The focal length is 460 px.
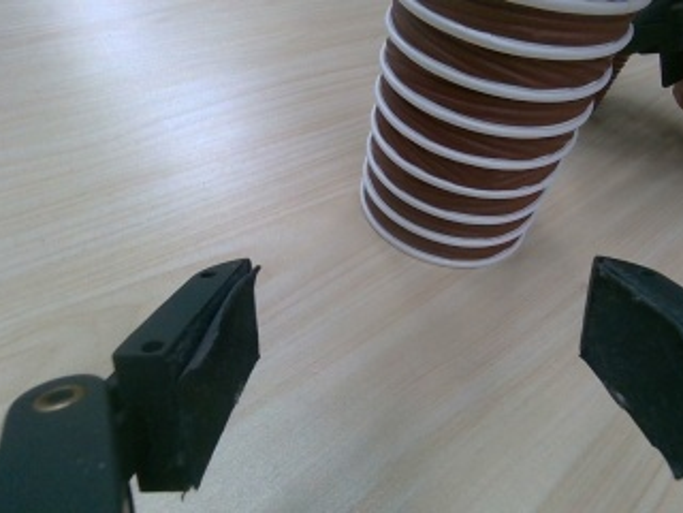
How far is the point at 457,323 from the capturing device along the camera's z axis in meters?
0.20

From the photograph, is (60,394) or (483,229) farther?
(483,229)

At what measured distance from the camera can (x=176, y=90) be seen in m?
0.29

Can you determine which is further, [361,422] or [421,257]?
[421,257]

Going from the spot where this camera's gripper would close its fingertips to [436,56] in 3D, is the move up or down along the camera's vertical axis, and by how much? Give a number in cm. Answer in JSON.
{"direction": "up", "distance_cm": 7.5}

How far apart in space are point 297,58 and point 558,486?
30.4 cm

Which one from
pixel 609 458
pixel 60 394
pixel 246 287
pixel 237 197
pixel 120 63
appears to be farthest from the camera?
pixel 120 63

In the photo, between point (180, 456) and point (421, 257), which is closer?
point (180, 456)

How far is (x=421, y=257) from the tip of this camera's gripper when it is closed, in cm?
10.6

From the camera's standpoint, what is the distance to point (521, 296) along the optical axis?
210 millimetres

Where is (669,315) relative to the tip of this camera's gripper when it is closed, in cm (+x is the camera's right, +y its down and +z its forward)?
(3.5, 0.2, -4.2)

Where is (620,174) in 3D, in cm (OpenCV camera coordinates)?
(17.7, -5.2, 28.0)

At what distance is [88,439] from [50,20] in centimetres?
37.6

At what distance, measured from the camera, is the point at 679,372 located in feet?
0.22

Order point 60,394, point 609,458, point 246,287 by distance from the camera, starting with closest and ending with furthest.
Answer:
point 60,394 < point 246,287 < point 609,458

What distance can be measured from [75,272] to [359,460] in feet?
0.45

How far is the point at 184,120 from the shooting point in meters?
0.27

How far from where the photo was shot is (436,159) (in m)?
0.18

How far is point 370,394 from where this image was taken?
0.17 meters

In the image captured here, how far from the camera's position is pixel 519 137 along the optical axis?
16.2cm

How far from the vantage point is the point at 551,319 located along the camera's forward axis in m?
0.20

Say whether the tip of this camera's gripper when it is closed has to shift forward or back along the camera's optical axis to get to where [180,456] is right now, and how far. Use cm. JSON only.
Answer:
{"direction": "back", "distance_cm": 4.3}

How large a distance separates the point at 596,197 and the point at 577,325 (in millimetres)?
100

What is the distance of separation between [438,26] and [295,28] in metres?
0.25

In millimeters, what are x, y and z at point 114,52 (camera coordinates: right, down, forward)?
(-149, -134, 315)

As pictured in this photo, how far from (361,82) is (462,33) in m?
0.19

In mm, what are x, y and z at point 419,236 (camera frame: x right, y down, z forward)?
(36, -9, 210)
